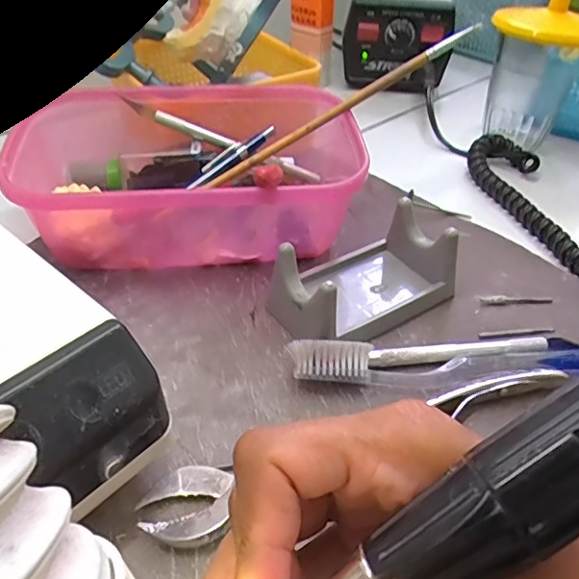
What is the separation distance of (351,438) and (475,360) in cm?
14.0

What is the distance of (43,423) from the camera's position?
0.168 metres

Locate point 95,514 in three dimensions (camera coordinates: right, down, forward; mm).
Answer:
(-74, 86, 206)

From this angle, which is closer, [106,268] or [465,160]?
[106,268]

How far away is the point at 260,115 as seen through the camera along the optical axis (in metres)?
0.390

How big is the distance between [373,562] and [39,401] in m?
0.111

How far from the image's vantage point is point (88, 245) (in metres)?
0.296

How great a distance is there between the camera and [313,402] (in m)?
0.250

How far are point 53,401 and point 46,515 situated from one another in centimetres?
9.1

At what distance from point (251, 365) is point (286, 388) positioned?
2.2cm

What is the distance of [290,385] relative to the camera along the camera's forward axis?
0.841ft

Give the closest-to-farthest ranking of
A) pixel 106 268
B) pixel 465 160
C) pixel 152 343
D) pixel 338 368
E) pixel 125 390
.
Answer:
pixel 125 390
pixel 338 368
pixel 152 343
pixel 106 268
pixel 465 160

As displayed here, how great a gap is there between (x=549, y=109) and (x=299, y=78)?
0.213m

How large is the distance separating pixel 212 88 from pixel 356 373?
0.214 m

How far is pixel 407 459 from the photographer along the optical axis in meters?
0.137

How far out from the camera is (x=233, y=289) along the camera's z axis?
0.307 meters

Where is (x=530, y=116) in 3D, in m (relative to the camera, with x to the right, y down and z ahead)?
(0.187, -0.134, 0.420)

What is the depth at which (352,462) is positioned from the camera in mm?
136

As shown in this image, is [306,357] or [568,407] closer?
[568,407]

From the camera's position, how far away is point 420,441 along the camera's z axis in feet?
0.454

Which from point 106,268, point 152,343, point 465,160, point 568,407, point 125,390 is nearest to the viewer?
point 568,407

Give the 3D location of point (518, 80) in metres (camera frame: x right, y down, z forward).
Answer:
(0.174, -0.159, 0.410)

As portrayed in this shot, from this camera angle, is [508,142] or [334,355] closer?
[334,355]
